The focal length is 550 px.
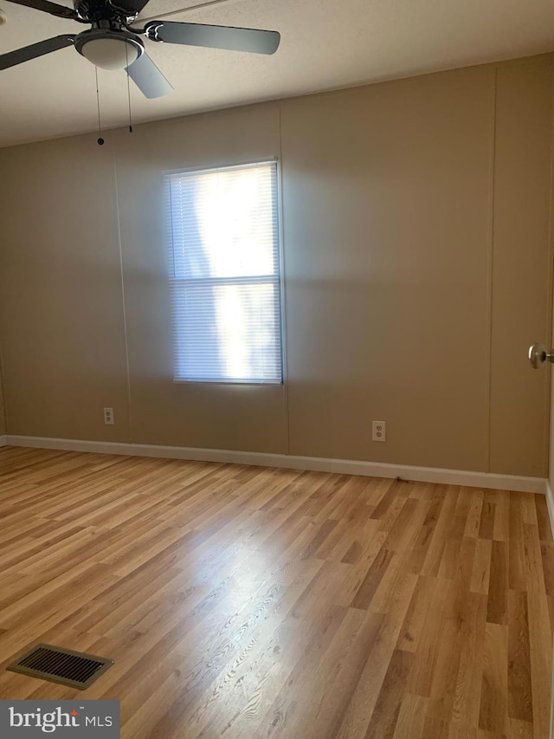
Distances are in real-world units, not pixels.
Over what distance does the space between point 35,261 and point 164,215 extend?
1375 millimetres

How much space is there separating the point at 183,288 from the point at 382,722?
3.24 meters

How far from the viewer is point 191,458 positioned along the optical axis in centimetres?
432

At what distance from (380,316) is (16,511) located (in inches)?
101

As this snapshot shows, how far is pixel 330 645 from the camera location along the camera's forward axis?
1.89m

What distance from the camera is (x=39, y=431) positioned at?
4949 millimetres

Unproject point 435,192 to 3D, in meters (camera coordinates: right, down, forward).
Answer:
(0.99, -1.10, 3.43)

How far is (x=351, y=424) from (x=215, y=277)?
4.75ft

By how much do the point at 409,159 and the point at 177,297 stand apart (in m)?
1.93

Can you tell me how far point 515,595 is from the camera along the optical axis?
2180 millimetres

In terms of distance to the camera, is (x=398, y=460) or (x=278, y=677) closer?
(x=278, y=677)

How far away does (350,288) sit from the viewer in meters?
3.71

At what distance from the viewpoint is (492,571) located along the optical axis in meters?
2.38

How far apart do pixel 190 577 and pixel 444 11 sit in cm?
287

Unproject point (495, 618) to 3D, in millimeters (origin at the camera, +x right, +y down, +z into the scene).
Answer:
(805, 915, 2027)

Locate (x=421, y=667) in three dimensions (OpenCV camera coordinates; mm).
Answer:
(461, 952, 1761)

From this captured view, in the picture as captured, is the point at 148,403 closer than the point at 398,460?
No

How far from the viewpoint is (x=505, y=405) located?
339 centimetres

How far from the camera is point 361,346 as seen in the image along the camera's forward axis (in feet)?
12.2

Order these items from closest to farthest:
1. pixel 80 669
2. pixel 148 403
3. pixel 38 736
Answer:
pixel 38 736
pixel 80 669
pixel 148 403

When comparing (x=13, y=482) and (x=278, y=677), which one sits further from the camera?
(x=13, y=482)

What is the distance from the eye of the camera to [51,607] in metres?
2.19

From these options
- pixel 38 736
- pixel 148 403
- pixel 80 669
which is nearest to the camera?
pixel 38 736
